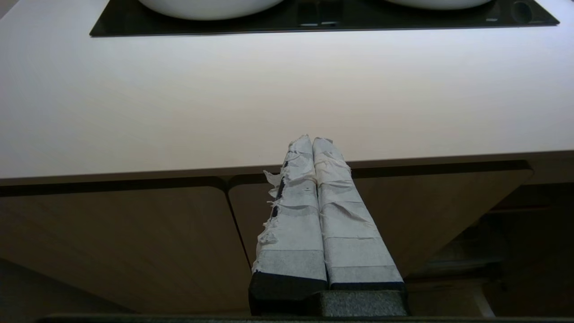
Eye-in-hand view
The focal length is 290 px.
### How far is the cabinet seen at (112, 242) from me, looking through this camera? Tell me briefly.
Close to 47.4 cm.

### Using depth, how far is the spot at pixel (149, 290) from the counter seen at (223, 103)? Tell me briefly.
Around 60.0 cm, point to point.

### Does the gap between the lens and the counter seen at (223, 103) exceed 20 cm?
yes

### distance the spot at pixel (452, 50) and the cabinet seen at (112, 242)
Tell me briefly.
About 62.7 cm apart.

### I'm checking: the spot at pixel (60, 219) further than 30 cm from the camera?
yes

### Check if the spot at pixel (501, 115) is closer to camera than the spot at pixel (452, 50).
yes

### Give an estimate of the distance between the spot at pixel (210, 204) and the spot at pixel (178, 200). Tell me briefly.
Roughly 4.0 cm in a straight line.

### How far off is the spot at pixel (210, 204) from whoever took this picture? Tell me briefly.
38.4 cm or so.

